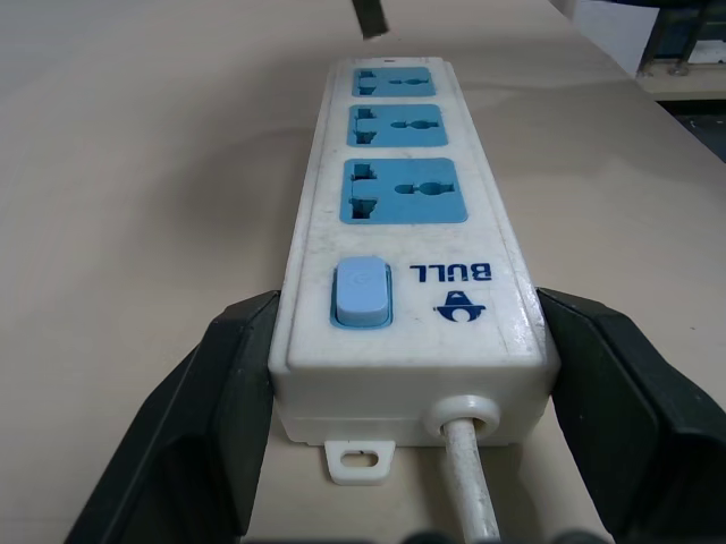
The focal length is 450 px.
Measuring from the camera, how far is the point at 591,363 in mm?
73

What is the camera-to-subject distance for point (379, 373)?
82 millimetres

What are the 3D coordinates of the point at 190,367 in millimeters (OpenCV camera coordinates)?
(-27, 14, 68)

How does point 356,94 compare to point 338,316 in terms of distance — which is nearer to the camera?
point 338,316

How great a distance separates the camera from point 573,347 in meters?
0.08

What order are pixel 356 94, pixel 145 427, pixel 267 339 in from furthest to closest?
pixel 356 94 → pixel 267 339 → pixel 145 427

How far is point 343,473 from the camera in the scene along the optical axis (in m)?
0.10

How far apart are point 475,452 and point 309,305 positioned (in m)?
0.04

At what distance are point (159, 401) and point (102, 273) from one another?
101mm

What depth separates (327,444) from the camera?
0.329 ft

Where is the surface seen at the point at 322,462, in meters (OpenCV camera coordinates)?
(-0.009, 0.043, 0.101)

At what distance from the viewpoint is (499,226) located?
0.11 meters

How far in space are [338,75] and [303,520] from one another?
16.6cm

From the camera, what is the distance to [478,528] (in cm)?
7.6

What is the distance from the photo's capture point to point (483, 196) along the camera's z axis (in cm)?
11.9

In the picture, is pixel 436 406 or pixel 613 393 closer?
pixel 613 393

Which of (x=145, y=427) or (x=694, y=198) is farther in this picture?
(x=694, y=198)

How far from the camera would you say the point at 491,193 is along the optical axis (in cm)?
12.0

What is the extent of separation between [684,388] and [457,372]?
0.04 meters

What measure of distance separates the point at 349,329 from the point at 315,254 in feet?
0.08

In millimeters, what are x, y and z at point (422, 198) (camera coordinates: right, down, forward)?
(16, -20, 118)

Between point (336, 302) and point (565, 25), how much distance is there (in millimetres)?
348

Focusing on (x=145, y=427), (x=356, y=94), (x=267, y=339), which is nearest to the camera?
(x=145, y=427)
